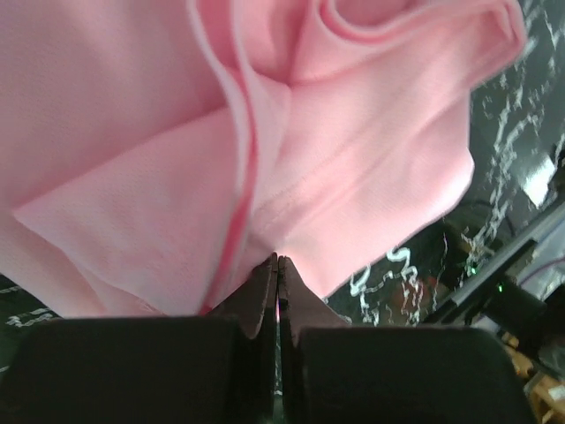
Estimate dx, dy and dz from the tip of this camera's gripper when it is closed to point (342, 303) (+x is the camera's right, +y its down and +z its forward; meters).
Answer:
(0.047, 0.049, 0.116)

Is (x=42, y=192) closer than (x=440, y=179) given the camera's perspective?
Yes

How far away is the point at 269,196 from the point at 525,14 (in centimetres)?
20.9

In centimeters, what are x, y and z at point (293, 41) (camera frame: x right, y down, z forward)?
(0.3, -5.6, 11.1)

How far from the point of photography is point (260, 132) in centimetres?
10.3

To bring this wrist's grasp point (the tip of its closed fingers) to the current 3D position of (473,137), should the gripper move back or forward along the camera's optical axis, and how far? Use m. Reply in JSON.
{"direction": "forward", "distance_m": 0.099}

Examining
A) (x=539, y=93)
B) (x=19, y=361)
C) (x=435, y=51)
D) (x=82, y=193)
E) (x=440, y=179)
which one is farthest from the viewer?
(x=539, y=93)

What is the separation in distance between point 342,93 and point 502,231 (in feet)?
1.279

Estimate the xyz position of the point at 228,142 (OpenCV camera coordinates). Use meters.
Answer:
(-0.017, -0.022, 0.106)

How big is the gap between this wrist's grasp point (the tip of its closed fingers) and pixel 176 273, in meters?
0.049

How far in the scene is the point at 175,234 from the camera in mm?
110

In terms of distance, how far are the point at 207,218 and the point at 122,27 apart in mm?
59

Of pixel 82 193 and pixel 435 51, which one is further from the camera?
pixel 435 51

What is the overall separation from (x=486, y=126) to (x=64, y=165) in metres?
0.267

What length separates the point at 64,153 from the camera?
102 millimetres

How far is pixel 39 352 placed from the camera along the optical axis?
0.105ft

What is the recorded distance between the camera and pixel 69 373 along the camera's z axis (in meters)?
0.031

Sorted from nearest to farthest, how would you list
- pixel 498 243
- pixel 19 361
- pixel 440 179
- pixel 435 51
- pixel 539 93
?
1. pixel 19 361
2. pixel 435 51
3. pixel 440 179
4. pixel 539 93
5. pixel 498 243

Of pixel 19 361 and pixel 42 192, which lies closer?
pixel 19 361

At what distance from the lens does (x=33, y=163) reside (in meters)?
0.100

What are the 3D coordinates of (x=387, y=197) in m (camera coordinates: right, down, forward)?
(0.045, -0.008, 0.149)

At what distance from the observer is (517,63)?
230mm

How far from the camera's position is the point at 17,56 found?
8.7 centimetres

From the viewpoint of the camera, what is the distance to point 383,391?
0.031 meters

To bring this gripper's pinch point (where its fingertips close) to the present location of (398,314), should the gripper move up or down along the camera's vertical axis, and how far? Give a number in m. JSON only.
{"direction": "down", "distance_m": 0.083}

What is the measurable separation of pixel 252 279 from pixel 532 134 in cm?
32.0

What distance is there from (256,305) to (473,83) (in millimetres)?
120
